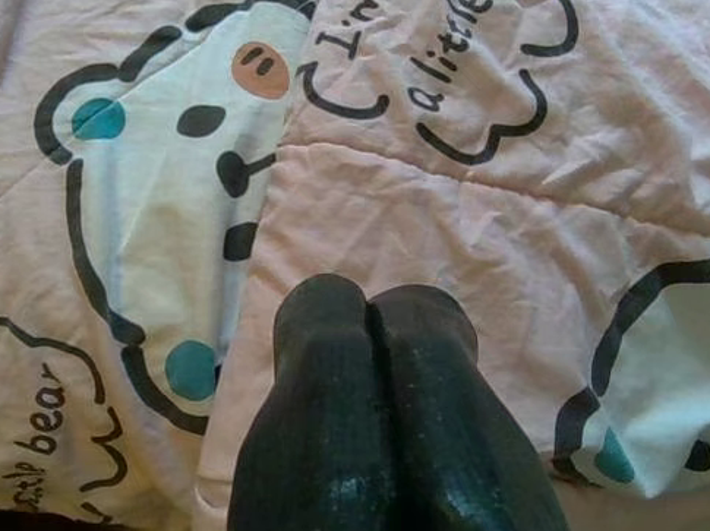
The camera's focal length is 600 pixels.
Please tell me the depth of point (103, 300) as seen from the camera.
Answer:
I'd estimate 10in.
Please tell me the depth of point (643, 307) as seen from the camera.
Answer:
I'd estimate 10in.
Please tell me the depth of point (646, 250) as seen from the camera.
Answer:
I'd estimate 10in.
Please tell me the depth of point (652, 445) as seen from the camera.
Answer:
I'd estimate 10in.
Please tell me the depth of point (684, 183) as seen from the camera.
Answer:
I'd estimate 10in.
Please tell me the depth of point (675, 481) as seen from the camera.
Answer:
I'd estimate 11in.
